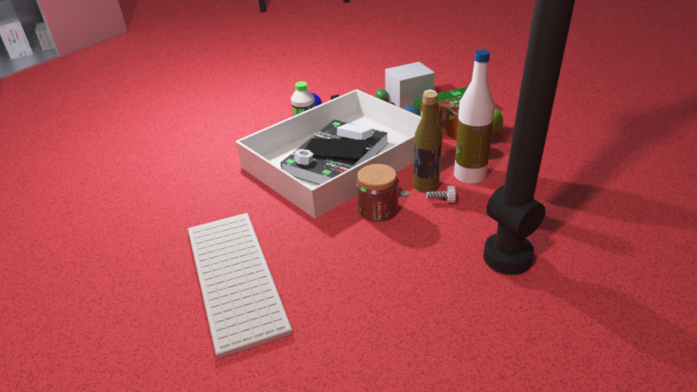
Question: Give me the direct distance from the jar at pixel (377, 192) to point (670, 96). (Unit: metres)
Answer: Approximately 1.02 meters.

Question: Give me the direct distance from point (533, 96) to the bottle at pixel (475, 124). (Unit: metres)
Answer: Approximately 0.35 meters.

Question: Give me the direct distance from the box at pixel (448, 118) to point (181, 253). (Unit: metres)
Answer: Approximately 0.75 meters.

